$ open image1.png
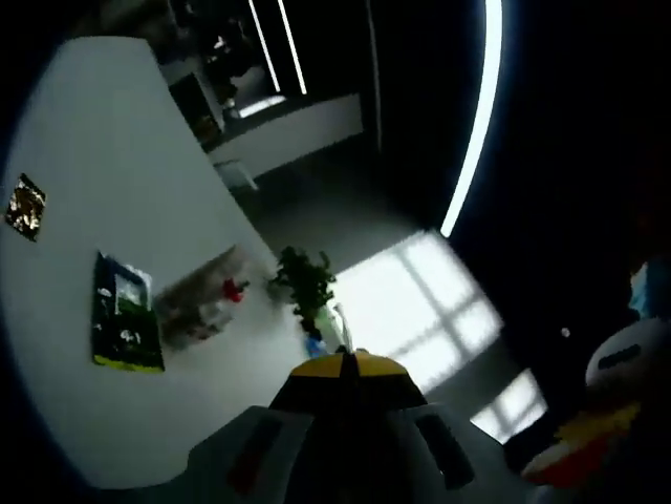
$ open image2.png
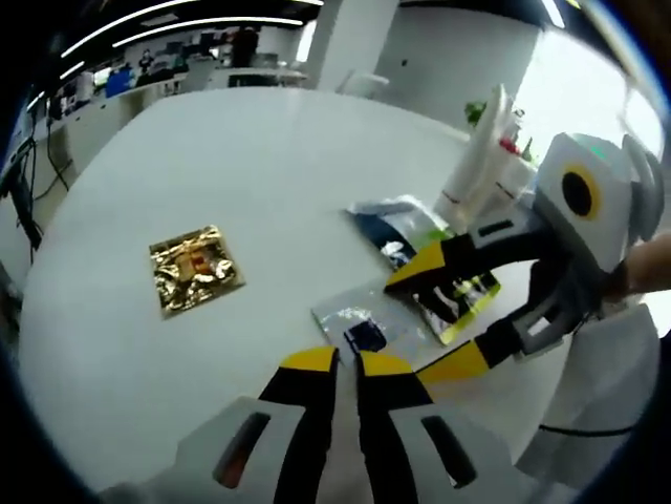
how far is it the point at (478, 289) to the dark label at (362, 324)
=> 132 mm
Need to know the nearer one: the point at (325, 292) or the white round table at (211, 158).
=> the point at (325, 292)
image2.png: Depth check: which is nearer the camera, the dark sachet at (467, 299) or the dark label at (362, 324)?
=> the dark label
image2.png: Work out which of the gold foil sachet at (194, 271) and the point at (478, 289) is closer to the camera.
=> the gold foil sachet at (194, 271)
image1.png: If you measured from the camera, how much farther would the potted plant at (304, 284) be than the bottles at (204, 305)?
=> 804 mm
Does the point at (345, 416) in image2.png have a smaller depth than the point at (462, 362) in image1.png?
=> yes
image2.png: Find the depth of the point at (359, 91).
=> 1045 mm
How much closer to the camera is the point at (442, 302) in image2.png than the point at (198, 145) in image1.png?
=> 658 mm
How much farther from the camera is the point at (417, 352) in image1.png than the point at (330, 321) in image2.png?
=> 2077 mm
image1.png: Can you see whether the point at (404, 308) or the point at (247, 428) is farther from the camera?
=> the point at (404, 308)
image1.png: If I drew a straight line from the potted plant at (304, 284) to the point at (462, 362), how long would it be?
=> 2201 mm
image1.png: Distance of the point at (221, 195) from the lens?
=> 959 mm
